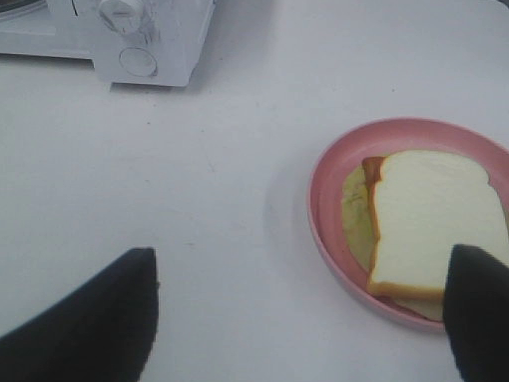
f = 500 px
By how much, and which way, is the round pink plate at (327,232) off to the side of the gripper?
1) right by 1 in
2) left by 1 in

1

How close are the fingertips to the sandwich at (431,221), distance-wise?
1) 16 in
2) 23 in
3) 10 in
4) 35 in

3

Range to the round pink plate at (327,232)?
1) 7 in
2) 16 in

2

